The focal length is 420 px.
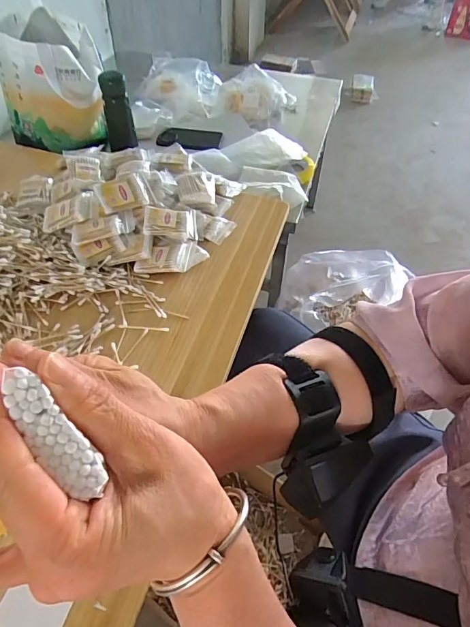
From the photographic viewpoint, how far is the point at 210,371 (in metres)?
0.58

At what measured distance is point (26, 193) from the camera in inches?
29.82

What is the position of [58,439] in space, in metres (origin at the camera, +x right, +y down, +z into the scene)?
(-0.069, 0.049, 0.165)

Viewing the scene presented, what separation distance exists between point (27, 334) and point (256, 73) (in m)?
0.94

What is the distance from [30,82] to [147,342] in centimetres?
63.6

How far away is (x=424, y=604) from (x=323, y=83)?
1346mm

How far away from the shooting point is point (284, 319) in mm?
689

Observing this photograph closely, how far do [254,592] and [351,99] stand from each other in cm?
238.3

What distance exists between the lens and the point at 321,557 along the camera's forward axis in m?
0.24

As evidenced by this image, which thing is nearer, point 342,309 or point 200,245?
point 200,245

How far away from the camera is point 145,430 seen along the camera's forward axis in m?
0.18

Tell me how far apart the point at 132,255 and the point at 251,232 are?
0.22m

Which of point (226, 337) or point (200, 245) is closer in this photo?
point (226, 337)

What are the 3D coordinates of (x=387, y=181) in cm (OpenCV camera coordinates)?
(62.6, -54.0, 173.0)

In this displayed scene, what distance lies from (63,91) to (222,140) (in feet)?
1.29

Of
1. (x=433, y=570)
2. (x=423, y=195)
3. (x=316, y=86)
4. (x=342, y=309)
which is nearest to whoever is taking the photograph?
(x=433, y=570)

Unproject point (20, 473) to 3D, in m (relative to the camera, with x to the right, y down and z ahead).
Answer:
(-0.078, 0.058, 0.152)

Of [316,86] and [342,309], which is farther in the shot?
[316,86]

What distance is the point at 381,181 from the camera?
1734mm

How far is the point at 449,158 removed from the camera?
1.80m

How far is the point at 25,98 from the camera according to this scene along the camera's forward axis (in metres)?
0.88

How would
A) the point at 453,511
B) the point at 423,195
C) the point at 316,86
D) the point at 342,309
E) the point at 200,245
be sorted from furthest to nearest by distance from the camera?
the point at 423,195 → the point at 316,86 → the point at 342,309 → the point at 200,245 → the point at 453,511

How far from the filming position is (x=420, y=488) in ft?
1.30
